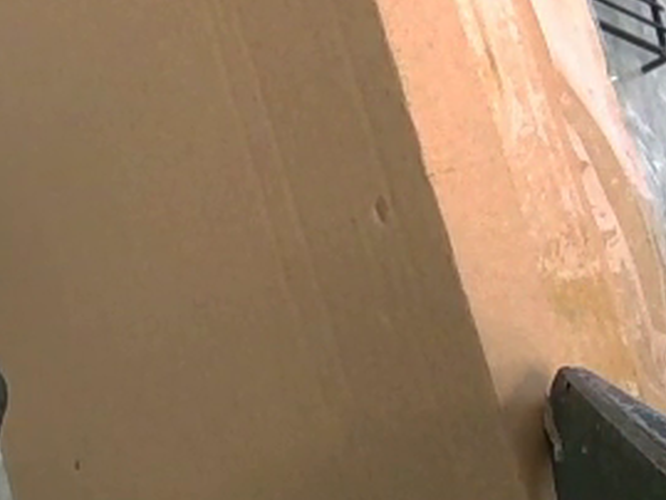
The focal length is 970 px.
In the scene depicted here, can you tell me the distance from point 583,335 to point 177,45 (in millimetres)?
95

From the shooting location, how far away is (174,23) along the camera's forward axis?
191 mm

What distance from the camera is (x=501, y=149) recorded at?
16.1cm

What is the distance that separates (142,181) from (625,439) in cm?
12.5

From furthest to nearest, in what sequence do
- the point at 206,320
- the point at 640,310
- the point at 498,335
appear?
the point at 206,320 → the point at 640,310 → the point at 498,335

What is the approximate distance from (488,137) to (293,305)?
46 millimetres

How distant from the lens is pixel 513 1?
0.175 meters

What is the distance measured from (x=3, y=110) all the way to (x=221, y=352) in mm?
103

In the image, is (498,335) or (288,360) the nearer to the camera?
(498,335)

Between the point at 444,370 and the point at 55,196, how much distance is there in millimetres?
125

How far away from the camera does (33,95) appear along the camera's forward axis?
23.8cm

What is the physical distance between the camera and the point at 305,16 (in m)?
0.164

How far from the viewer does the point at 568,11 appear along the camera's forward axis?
18.6cm

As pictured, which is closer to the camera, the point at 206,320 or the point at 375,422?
the point at 375,422

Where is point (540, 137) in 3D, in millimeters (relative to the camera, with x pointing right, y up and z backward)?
(36, 19, -169)

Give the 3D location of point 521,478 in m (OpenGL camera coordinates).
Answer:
(0.028, -0.034, -0.142)

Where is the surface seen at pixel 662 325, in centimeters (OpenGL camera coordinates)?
(5.9, -1.4, -17.6)

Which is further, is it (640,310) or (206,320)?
(206,320)

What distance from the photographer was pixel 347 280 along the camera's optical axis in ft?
0.538

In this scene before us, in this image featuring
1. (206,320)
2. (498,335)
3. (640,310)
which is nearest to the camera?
(498,335)

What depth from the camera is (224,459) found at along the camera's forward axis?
19.6 cm

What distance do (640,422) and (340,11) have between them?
8.1 cm

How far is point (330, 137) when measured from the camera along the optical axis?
0.163 m
